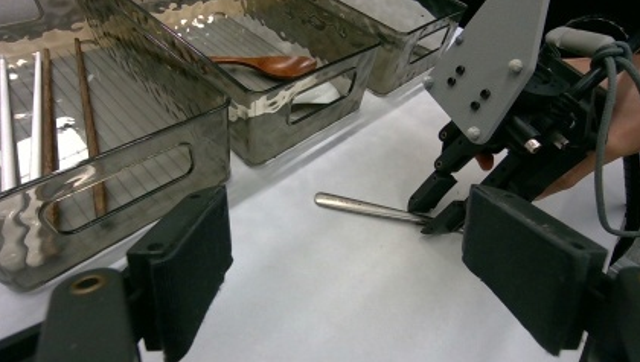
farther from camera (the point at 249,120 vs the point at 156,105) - The point at 156,105.
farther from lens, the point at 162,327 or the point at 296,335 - The point at 296,335.
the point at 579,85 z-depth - 17 centimetres.
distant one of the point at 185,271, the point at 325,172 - The point at 325,172.
